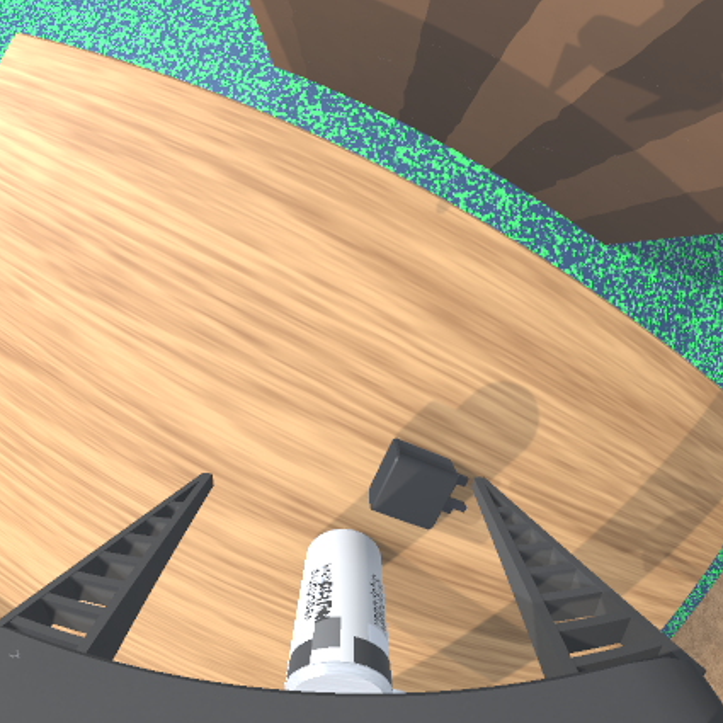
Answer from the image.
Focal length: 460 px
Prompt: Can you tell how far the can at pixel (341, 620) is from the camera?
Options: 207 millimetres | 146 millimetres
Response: 207 millimetres

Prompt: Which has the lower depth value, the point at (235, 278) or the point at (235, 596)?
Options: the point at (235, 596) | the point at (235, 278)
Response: the point at (235, 278)

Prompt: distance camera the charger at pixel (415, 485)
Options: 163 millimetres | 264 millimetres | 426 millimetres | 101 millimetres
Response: 264 millimetres

